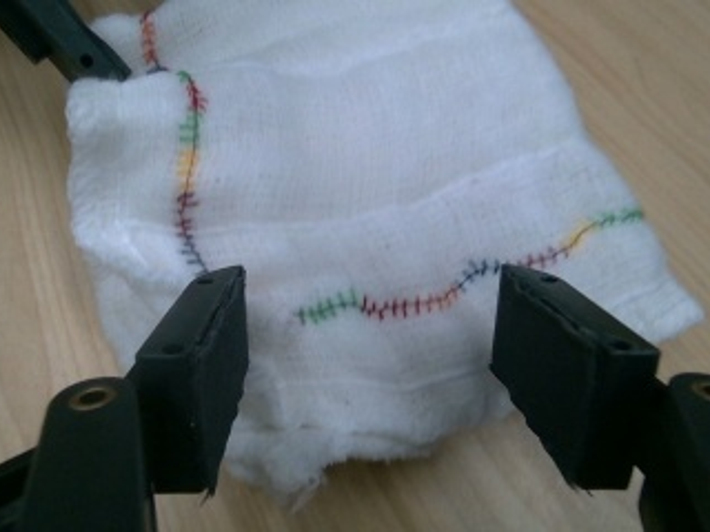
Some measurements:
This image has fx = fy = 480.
The depth of the surface at 482,510 is 0.112 m.
Along the camera's viewing axis, the surface at 333,318 is 0.094 m out.
From the camera's viewpoint, the closer of the surface at 103,202 and the surface at 32,260 is the surface at 103,202.
